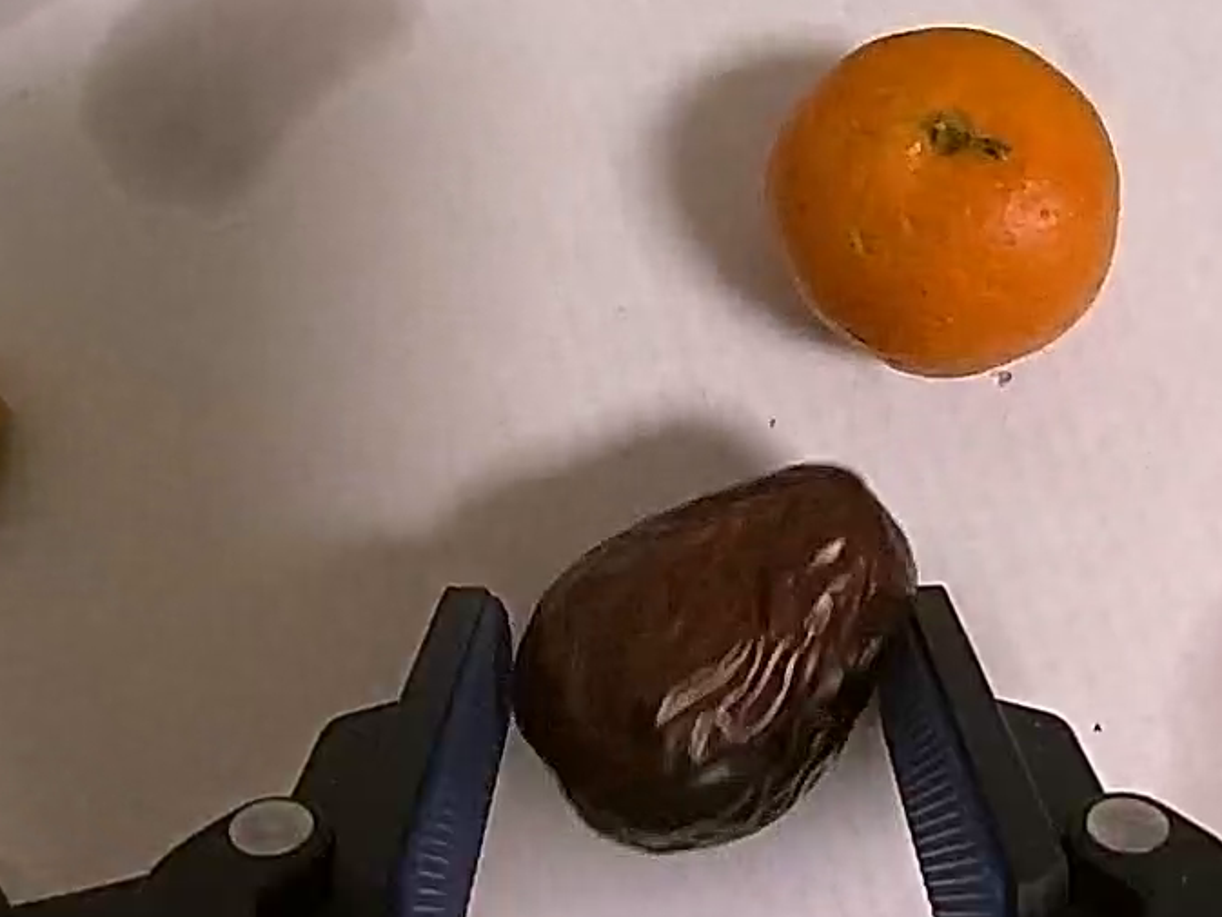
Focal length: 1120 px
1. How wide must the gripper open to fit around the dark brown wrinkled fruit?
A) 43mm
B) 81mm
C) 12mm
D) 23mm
A) 43mm
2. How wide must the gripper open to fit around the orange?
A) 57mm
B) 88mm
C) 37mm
C) 37mm
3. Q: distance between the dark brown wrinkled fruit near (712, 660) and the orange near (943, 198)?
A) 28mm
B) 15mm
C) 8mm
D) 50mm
D) 50mm
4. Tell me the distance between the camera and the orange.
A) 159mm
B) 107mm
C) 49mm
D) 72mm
B) 107mm
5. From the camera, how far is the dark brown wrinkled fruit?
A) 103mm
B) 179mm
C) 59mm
A) 103mm
